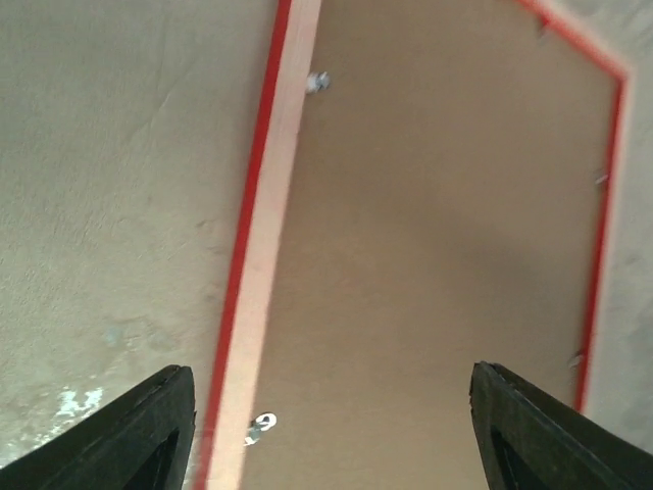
Measured in 3D, the distance from point <203, 101> to point <6, 336> is 0.126 metres.
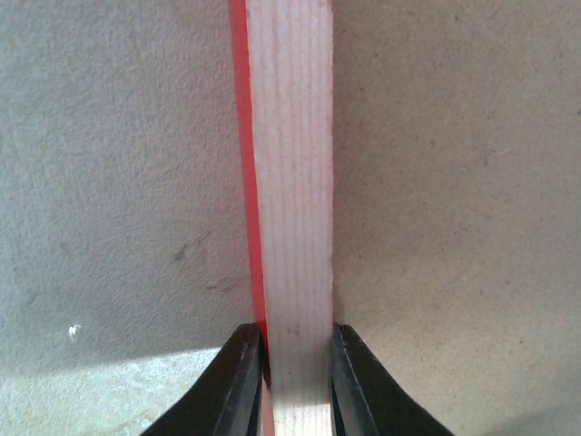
Measured in 3D, the distance from point <132, 124> to point <248, 326> is 0.055 metres.
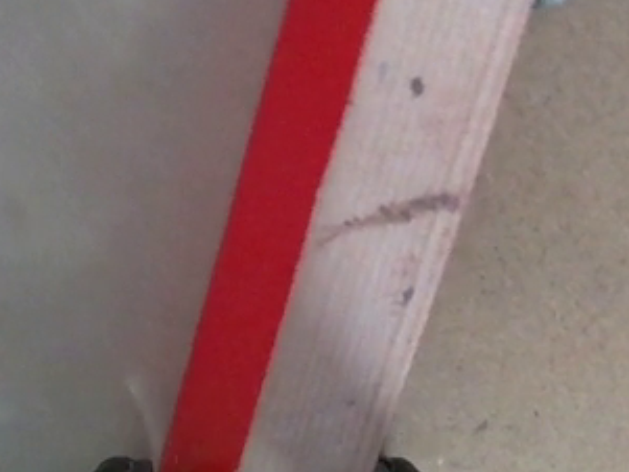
Measured in 3D, the distance from point <262, 322> to point <398, 245> is 0.015 metres.
